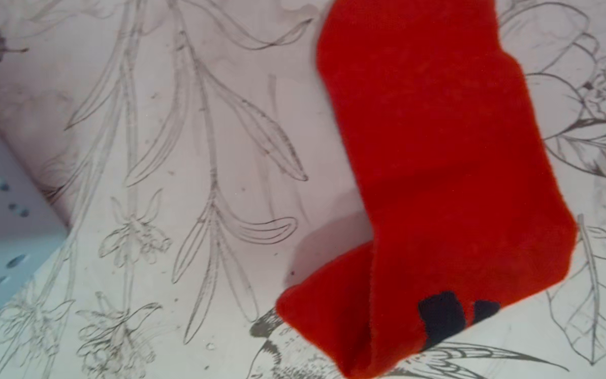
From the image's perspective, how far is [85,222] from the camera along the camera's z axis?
0.190 meters

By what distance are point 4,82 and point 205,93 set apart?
118 millimetres

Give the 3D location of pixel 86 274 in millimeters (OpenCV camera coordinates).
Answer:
(-115, 43, 188)

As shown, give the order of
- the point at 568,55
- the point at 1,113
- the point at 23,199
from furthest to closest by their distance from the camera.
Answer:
1. the point at 1,113
2. the point at 23,199
3. the point at 568,55

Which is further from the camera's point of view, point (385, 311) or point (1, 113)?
point (1, 113)

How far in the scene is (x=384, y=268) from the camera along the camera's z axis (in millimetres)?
115

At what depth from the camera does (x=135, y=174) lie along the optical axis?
185 millimetres

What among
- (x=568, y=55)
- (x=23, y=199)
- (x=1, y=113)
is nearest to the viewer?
(x=568, y=55)

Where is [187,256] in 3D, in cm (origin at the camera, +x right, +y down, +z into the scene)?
(-5.8, 3.2, 17.7)

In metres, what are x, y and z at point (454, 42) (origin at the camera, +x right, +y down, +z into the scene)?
(0.067, -0.059, 0.151)

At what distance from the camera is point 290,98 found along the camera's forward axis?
0.560ft

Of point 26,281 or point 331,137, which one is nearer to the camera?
point 331,137

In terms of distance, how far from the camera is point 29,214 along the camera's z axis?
174mm

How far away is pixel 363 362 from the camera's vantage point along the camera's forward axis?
118 millimetres

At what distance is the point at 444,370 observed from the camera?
149 millimetres

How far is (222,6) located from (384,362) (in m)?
0.169

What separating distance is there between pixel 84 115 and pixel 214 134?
7.4 cm

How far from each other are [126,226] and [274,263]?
0.082 m

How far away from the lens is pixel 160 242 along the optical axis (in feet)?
0.592

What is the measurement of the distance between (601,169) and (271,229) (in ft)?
0.490

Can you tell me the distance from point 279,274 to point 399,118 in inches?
3.50

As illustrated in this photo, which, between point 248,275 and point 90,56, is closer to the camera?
point 248,275

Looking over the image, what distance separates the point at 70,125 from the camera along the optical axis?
19.4 centimetres
